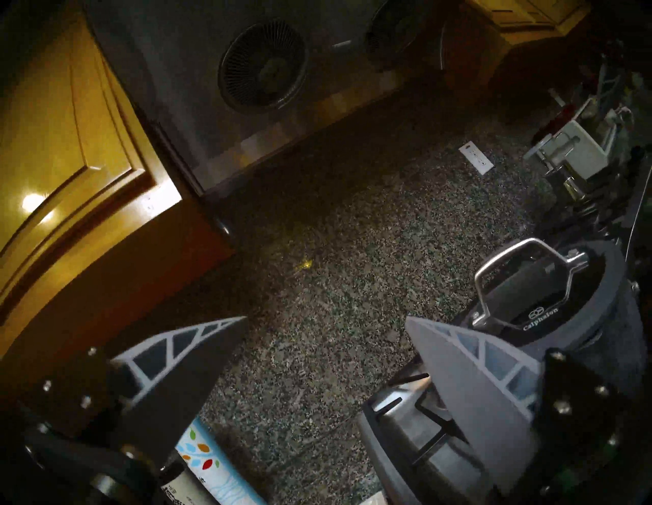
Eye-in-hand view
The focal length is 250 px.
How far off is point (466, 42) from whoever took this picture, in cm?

62.9 centimetres

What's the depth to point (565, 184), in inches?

20.3 inches

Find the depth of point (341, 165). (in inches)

26.6 inches

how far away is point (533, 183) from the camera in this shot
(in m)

0.728 metres

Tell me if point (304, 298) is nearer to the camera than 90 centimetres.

yes

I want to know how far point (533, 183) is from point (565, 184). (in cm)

23.9 centimetres

